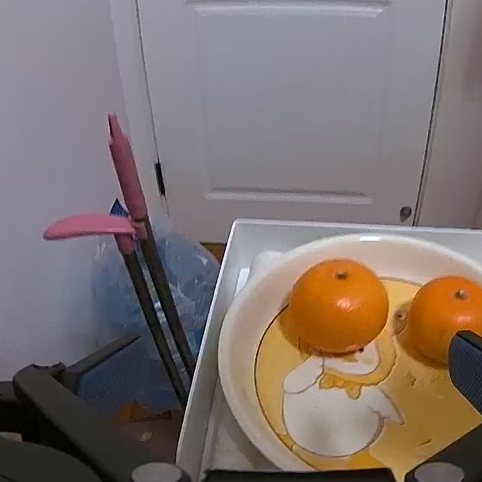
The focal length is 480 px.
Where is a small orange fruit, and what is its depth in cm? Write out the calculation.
Location: (338, 303)
Endpoints: (292, 289), (385, 324)
Span in pixels = sqrt((385 - 292)^2 + (324 - 289)^2) = 99 px
Physical span: about 5.9 cm
Depth = focal length * physical span / span in pixels = 480 * 5.9 / 99 = 28.6 cm
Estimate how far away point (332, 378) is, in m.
0.275
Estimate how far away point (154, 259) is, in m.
0.503
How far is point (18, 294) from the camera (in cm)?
73.9
